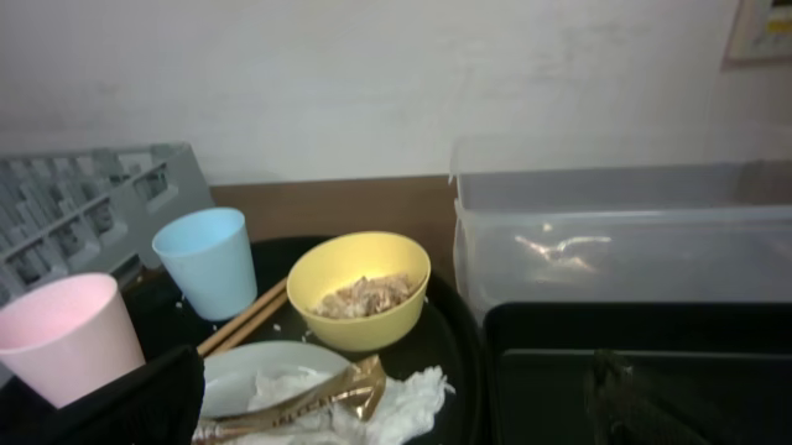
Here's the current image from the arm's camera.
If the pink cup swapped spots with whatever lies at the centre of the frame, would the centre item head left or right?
Left.

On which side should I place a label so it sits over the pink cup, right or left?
Left.

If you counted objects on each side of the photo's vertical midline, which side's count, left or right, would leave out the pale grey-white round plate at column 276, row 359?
Right.

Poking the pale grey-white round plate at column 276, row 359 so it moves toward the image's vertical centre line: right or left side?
Left.

